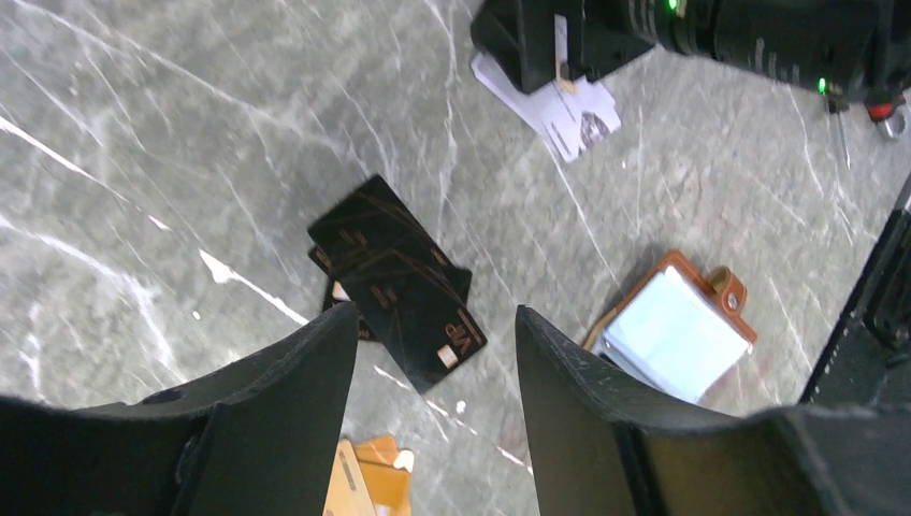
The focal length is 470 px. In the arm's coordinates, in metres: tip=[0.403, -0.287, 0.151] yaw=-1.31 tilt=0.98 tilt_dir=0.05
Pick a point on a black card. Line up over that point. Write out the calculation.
Black card: pixel (422, 323)
Where the gripper would land: (379, 303)
Error right in the picture: about 0.026 m
Error up in the picture: about -0.012 m
Picture right, in the arm's axes = (cos(yaw), sin(yaw)) = (cos(-1.31), sin(-1.31)) = (0.258, -0.966)
Picture up, in the arm's axes = (-sin(yaw), cos(yaw)) = (0.966, 0.258)
Move = error right * picture right + error up * picture up = 0.026 * (0.258, -0.966) + (-0.012) * (0.966, 0.258) = (-0.005, -0.028) m
Target = tip + move = (0.403, -0.287) + (-0.005, -0.028) = (0.398, -0.315) m
Distance to move = sqrt((-0.005)^2 + (-0.028)^2) = 0.028 m
Lined up before moving (within 0.02 m)? 0.028 >= 0.02, so no
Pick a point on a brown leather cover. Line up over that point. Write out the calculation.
Brown leather cover: pixel (722, 289)
Where the gripper would land: (379, 303)
Error right in the picture: about 0.223 m
Error up in the picture: about 0.011 m
Picture right, in the arm's axes = (cos(yaw), sin(yaw)) = (cos(-1.31), sin(-1.31)) = (0.258, -0.966)
Picture up, in the arm's axes = (-sin(yaw), cos(yaw)) = (0.966, 0.258)
Move = error right * picture right + error up * picture up = 0.223 * (0.258, -0.966) + 0.011 * (0.966, 0.258) = (0.068, -0.213) m
Target = tip + move = (0.403, -0.287) + (0.068, -0.213) = (0.471, -0.500) m
Distance to move = sqrt(0.068^2 + (-0.213)^2) = 0.224 m
Lined up before moving (within 0.02 m)? 0.224 >= 0.02, so no
